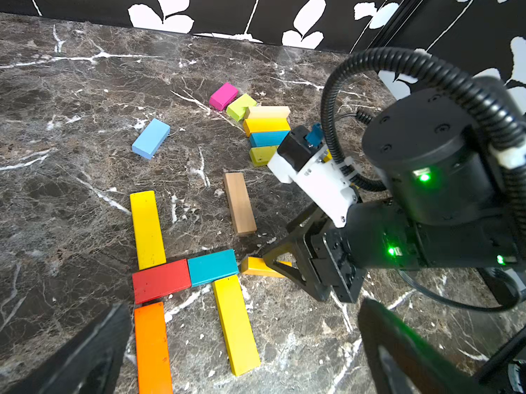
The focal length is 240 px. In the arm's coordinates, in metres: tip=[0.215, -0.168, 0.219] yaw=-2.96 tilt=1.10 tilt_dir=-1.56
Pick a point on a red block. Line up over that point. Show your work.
Red block: at (166, 278)
Going straight down, the gripper lands at: (181, 335)
Offset right in the picture: about -0.025 m
Offset up in the picture: about 0.049 m
Picture right, in the arm's axes = (cos(yaw), sin(yaw)) = (cos(-2.96), sin(-2.96)) = (-0.984, -0.181)
Picture up, in the arm's axes = (-sin(yaw), cos(yaw)) = (0.181, -0.984)
Move = offset right * picture right + offset up * picture up = -0.025 * (-0.984, -0.181) + 0.049 * (0.181, -0.984) = (0.033, -0.044) m
New position = tip + move = (0.215, -0.168) + (0.033, -0.044) = (0.248, -0.212) m
Distance to move = sqrt(0.033^2 + (-0.044)^2) = 0.055 m
Lined up before the move (within 0.02 m)? 0.055 >= 0.02, so no
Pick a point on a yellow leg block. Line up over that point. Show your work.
Yellow leg block: at (252, 267)
Going straight down, the gripper lands at: (181, 335)
Offset right in the picture: about 0.074 m
Offset up in the picture: about 0.066 m
Picture right, in the arm's axes = (cos(yaw), sin(yaw)) = (cos(-2.96), sin(-2.96)) = (-0.984, -0.181)
Picture up, in the arm's axes = (-sin(yaw), cos(yaw)) = (0.181, -0.984)
Move = offset right * picture right + offset up * picture up = 0.074 * (-0.984, -0.181) + 0.066 * (0.181, -0.984) = (-0.061, -0.078) m
New position = tip + move = (0.215, -0.168) + (-0.061, -0.078) = (0.154, -0.246) m
Distance to move = sqrt((-0.061)^2 + (-0.078)^2) = 0.099 m
Lined up before the move (within 0.02 m)? 0.099 >= 0.02, so no
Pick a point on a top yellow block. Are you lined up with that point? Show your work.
Top yellow block: at (255, 125)
Going straight down, the gripper lands at: (181, 335)
Offset right in the picture: about 0.090 m
Offset up in the picture: about 0.306 m
Picture right, in the arm's axes = (cos(yaw), sin(yaw)) = (cos(-2.96), sin(-2.96)) = (-0.984, -0.181)
Picture up, in the arm's axes = (-sin(yaw), cos(yaw)) = (0.181, -0.984)
Move = offset right * picture right + offset up * picture up = 0.090 * (-0.984, -0.181) + 0.306 * (0.181, -0.984) = (-0.033, -0.317) m
New position = tip + move = (0.215, -0.168) + (-0.033, -0.317) = (0.182, -0.485) m
Distance to move = sqrt((-0.033)^2 + (-0.317)^2) = 0.319 m
Lined up (within 0.02 m)? 0.319 >= 0.02, so no
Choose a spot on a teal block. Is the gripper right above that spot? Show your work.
Teal block: at (212, 267)
Going straight down, the gripper lands at: (181, 335)
Offset right in the picture: about 0.027 m
Offset up in the picture: about 0.065 m
Picture right, in the arm's axes = (cos(yaw), sin(yaw)) = (cos(-2.96), sin(-2.96)) = (-0.984, -0.181)
Picture up, in the arm's axes = (-sin(yaw), cos(yaw)) = (0.181, -0.984)
Move = offset right * picture right + offset up * picture up = 0.027 * (-0.984, -0.181) + 0.065 * (0.181, -0.984) = (-0.015, -0.069) m
New position = tip + move = (0.215, -0.168) + (-0.015, -0.069) = (0.200, -0.237) m
Distance to move = sqrt((-0.015)^2 + (-0.069)^2) = 0.071 m
Lined up (within 0.02 m)? 0.071 >= 0.02, so no
